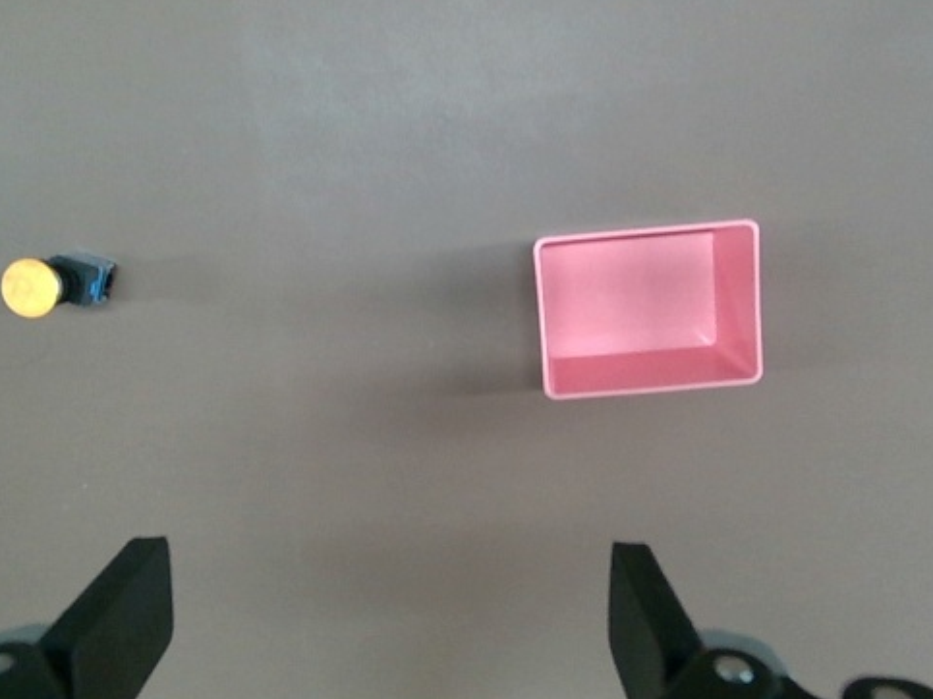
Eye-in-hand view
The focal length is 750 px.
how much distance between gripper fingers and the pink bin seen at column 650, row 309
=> My estimate: 42.6 cm.
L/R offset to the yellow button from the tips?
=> From here, 26.0 cm to the left.
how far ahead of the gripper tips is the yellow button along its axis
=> Around 33.3 cm forward.
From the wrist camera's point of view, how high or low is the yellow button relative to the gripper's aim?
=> Roughly 2.3 cm up.
